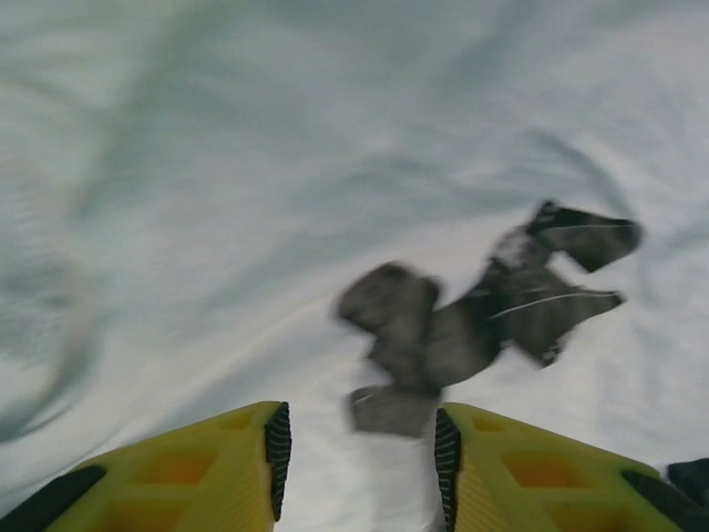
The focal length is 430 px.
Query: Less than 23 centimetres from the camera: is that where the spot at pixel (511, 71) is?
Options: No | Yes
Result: Yes
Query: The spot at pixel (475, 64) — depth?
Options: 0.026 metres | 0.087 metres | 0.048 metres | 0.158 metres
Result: 0.158 metres
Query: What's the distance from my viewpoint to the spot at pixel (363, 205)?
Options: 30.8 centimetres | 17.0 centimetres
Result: 17.0 centimetres
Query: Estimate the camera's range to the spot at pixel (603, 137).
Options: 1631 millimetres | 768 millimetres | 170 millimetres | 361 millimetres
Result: 170 millimetres
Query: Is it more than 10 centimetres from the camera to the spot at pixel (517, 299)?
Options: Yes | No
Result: Yes
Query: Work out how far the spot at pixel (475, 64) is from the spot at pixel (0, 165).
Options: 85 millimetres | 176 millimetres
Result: 176 millimetres
